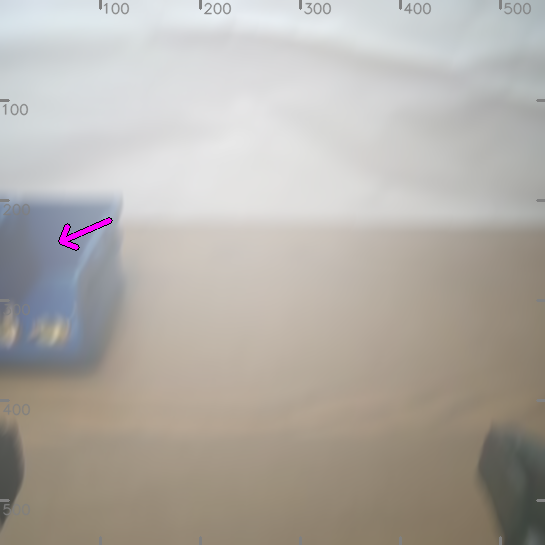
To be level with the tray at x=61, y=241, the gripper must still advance 14.1 in.
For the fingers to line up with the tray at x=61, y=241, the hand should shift 7.6 in left.
